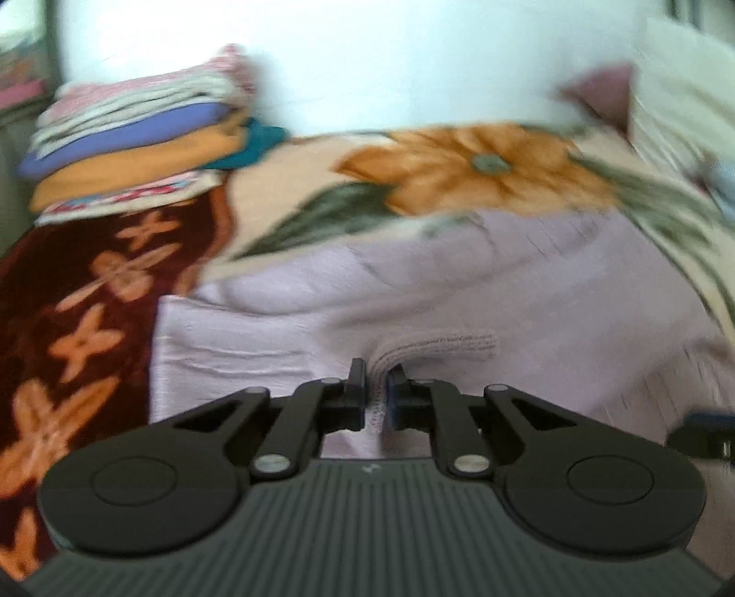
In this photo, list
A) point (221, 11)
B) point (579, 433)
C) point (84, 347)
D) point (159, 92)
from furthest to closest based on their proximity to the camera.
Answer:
1. point (221, 11)
2. point (159, 92)
3. point (84, 347)
4. point (579, 433)

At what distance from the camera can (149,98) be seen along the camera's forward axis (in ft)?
1.37

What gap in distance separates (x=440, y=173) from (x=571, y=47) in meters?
0.72

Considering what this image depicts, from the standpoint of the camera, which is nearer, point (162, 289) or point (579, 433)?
point (579, 433)

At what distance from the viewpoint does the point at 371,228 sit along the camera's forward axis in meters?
0.39

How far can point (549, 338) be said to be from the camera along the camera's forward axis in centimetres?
20.8

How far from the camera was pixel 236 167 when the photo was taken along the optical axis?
1.744 ft

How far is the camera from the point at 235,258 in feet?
1.14

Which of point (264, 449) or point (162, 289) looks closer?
point (264, 449)

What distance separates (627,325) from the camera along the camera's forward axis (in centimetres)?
20.9

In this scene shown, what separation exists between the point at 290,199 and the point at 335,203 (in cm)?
6.9

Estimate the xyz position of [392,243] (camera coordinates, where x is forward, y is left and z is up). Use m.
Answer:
(0.329, -0.019, 0.039)

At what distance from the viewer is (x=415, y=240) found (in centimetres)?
33.2

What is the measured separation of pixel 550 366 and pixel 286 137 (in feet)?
2.33

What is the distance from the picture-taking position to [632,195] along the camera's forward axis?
42.1cm

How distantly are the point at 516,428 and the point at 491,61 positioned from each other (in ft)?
3.02

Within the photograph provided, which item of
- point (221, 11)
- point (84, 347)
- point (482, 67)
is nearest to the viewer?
point (84, 347)

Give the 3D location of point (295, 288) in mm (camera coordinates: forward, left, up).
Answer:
(278, 64, -4)

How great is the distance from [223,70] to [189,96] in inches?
3.41

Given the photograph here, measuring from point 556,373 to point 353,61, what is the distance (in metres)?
0.75

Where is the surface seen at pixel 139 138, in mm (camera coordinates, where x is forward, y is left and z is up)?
(433, 388, 239)

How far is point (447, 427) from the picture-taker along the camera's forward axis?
0.07m

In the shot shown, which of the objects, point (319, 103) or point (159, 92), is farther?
point (319, 103)
